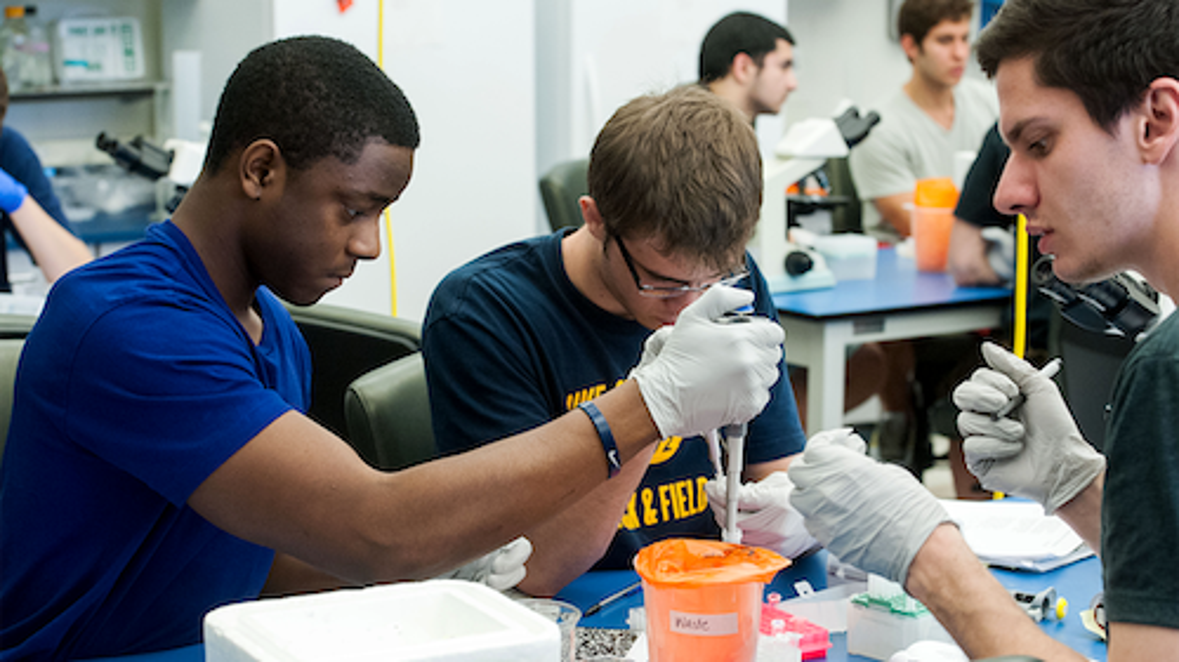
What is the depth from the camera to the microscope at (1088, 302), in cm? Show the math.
Opposite edges: (1033, 283), (1161, 313)
Physical size across the view ~ 18.5 cm
Size in the image = sqrt((1161 - 1033)**2 + (313 - 283)**2) = 131 px
Focal length ~ 1120 px
Distance from the camera = focal length * physical size / size in the image = 1120 * 18.5 / 131 = 158.2 cm
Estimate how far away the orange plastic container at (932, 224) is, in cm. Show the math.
Opposite edges: (938, 177), (928, 272)
Physical size across the view ~ 30.1 cm
Size in the image = sqrt((938 - 928)**2 + (272 - 177)**2) = 96 px
Distance from the camera = focal length * physical size / size in the image = 1120 * 30.1 / 96 = 351.2 cm
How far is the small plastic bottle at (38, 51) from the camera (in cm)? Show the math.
Opposite edges: (35, 4), (43, 87)
Physical size across the view ~ 31.1 cm
Size in the image = sqrt((43 - 35)**2 + (87 - 4)**2) = 83 px
Distance from the camera = focal length * physical size / size in the image = 1120 * 31.1 / 83 = 419.7 cm
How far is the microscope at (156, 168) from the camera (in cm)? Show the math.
Opposite edges: (95, 145), (205, 146)
Physical size across the view ~ 29.3 cm
Size in the image = sqrt((205 - 95)**2 + (146 - 145)**2) = 110 px
Distance from the camera = focal length * physical size / size in the image = 1120 * 29.3 / 110 = 298.3 cm
